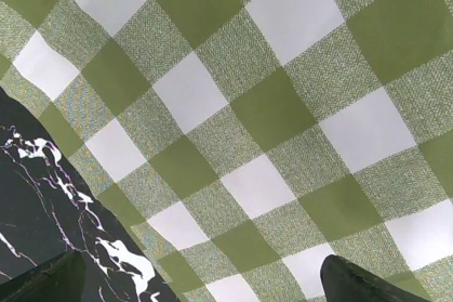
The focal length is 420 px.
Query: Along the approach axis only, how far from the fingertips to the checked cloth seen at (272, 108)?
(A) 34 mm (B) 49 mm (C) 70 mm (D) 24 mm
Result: (B) 49 mm
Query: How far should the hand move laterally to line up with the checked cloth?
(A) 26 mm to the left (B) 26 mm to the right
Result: (B) 26 mm to the right
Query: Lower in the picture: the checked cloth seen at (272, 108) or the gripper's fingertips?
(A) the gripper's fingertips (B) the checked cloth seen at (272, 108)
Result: (A) the gripper's fingertips
